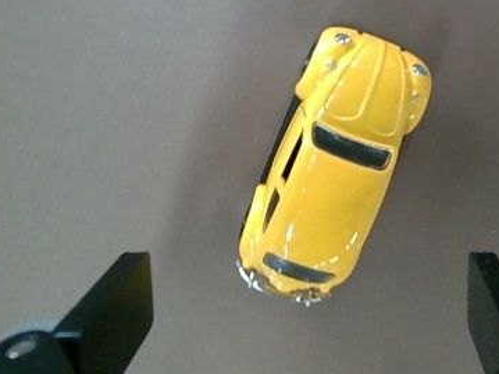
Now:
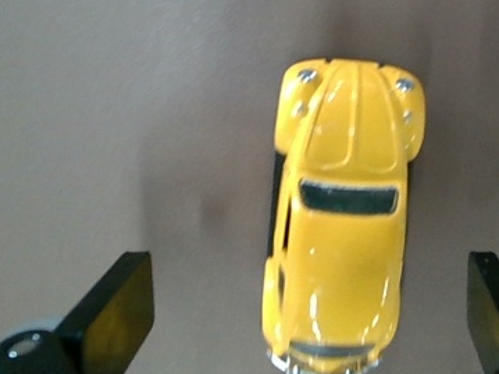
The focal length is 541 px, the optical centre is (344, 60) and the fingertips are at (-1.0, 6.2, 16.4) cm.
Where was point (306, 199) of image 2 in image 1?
[315, 139]
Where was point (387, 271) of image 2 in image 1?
[360, 221]
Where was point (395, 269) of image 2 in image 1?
[369, 217]
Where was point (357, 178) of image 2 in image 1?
[361, 134]
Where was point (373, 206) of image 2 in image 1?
[368, 160]
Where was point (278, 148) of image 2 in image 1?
[297, 93]
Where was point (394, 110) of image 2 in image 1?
[405, 88]
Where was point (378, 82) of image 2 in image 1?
[399, 62]
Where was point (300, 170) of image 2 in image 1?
[316, 114]
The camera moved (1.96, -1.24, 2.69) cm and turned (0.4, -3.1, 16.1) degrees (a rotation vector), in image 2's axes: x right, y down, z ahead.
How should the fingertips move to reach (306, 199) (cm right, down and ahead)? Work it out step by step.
In image 1: (315, 139)
Lens distortion: small
With the camera's turn undone = (315, 139) rotated by (-0.4, 3.1, -16.1) degrees = (367, 144)
Disparity in x = 367 − 306 = 61 px
Pixels from centre = 367 − 344 = 23 px
Depth = (focal length × move right − pixels from centre × move ahead) ÷ disparity = (541 × 1.96 − 23 × 2.69) ÷ 61 = (1060.36 − 61.87) ÷ 61 = 998.49 ÷ 61 = 16.4 cm
Right of the camera = (x − centre x) × depth ÷ focal length = (306 − 344) × 16.4 ÷ 541 = -1.2 cm
Down from the camera = (y − centre y) × depth ÷ focal length = (199 − 60) × 16.4 ÷ 541 = 4.2 cm
From the fingertips = (right, down, depth) − fingertips = (-1.2, 4.2, 16.4) − (-1.0, 6.2, 16.4) = (-0.2, -2.0, 0.0) cm
Between the fingers? no
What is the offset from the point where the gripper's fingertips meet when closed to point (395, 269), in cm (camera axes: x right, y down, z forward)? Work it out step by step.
In image 1: (369, 217)
Lens distortion: small
With the camera's turn undone = (369, 217) rotated by (-0.4, 3.1, -16.1) degrees = (442, 205)
Disparity in y = 205 − 269 = -64 px
Pixels from centre = 205 − 60 = 145 px
Depth = (focal length × move down − pixels from centre × move ahead) ÷ disparity = (541 × (-1.24) − 145 × 2.69) ÷ (-64) = (-670.84 − 390.05) ÷ (-64) = -1060.89 ÷ (-64) = 16.6 cm
Right of the camera = (x − centre x) × depth ÷ focal length = (395 − 344) × 16.6 ÷ 541 = 1.6 cm
Down from the camera = (y − centre y) × depth ÷ focal length = (269 − 60) × 16.6 ÷ 541 = 6.4 cm
From the fingertips = (right, down, depth) − fingertips = (1.6, 6.4, 16.6) − (-1.0, 6.2, 16.4) = (2.6, 0.2, 0.2) cm
Between the fingers? maybe
